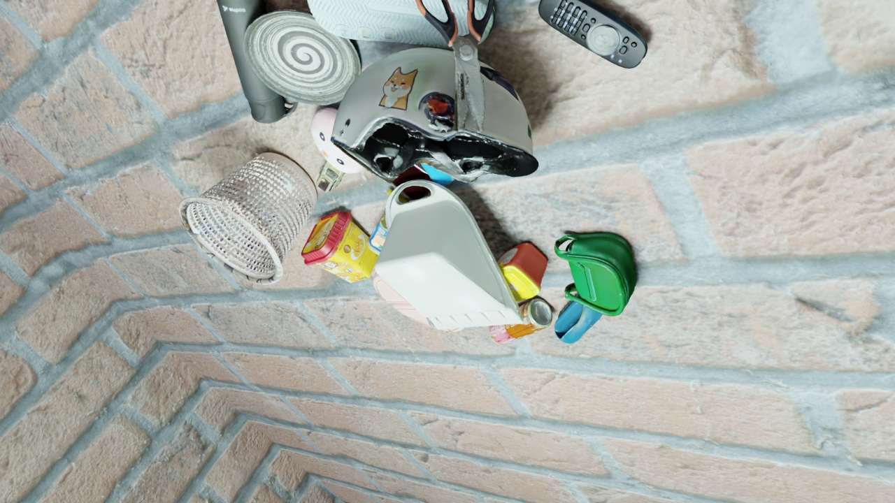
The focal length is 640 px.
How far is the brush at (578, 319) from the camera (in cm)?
112.8
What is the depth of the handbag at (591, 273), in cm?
102.0
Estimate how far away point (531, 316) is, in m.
1.21
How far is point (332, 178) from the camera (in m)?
1.17
